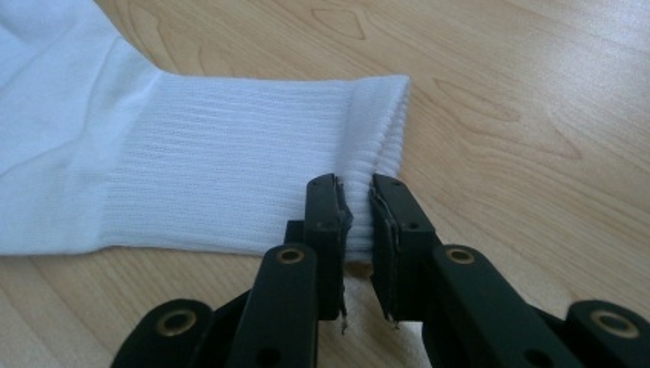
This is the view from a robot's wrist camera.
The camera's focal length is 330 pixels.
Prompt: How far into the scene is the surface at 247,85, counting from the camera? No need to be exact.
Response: Approx. 0.14m

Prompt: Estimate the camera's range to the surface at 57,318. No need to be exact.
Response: Approx. 0.10m

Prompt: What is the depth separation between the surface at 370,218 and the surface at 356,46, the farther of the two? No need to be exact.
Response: Approx. 0.06m

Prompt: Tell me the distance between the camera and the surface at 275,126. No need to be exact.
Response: Approx. 0.11m

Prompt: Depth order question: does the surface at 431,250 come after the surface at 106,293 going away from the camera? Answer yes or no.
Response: No

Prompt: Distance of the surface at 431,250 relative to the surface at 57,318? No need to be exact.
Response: Approx. 0.12m

